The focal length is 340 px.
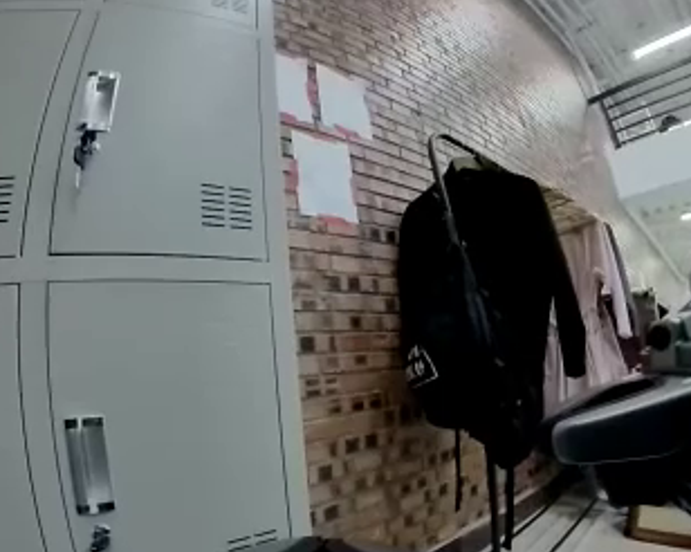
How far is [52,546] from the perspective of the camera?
0.20 m

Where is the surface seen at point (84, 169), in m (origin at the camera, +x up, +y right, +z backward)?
(0.144, -0.300, -0.344)

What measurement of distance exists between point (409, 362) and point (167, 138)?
72.4 centimetres

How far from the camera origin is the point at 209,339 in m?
0.37

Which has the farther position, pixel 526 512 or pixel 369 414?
pixel 526 512

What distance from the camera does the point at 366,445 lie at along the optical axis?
910mm

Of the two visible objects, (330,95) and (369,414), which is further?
(330,95)

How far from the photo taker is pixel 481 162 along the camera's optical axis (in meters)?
1.12

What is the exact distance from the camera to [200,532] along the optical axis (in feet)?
0.94

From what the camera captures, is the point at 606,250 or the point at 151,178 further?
the point at 606,250

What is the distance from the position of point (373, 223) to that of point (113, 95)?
0.85 m

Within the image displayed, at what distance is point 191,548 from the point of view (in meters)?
0.27

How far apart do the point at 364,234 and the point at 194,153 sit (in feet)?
2.37

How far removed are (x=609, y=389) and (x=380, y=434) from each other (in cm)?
85.1

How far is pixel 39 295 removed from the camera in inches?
11.03

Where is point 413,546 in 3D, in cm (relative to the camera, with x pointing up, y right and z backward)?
(-90.3, 26.2, -91.0)

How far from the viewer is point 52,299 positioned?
0.29 meters

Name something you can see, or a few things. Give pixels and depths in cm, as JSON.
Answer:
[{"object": "dark jacket", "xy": [478, 317], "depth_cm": 78.7}, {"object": "lockers", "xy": [39, 247], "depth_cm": 29.4}]
